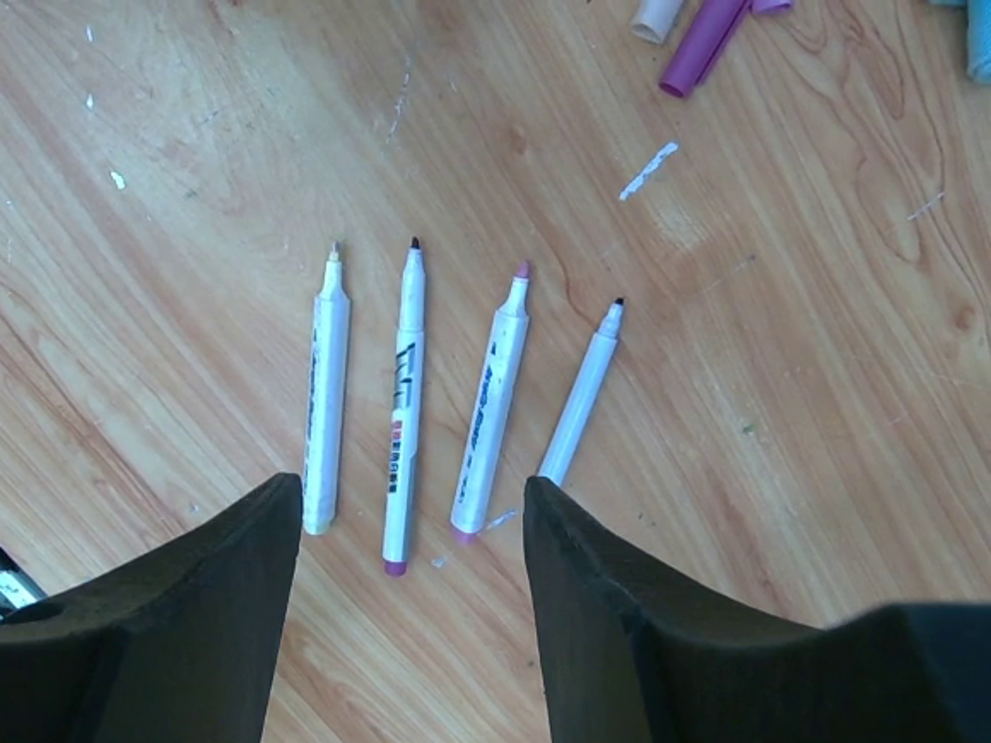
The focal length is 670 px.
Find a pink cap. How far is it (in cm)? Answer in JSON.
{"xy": [677, 86], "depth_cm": 21.8}
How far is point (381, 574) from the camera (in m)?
0.278
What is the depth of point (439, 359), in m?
0.253
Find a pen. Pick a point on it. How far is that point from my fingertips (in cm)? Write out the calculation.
Where the fingertips would meet: at (410, 493), depth ≈ 14.9 cm
Pen: at (412, 303), depth ≈ 23.9 cm
Ahead = object depth - fingertip depth = 23.9 - 14.9 = 9.0 cm
Right of the fingertips ≈ -0.3 cm
Down from the fingertips ≈ -5.6 cm
Distance = √(ahead² + right² + down²) = √(9.0² + (-0.3)² + (-5.6)²) = 10.6 cm
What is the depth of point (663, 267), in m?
0.244
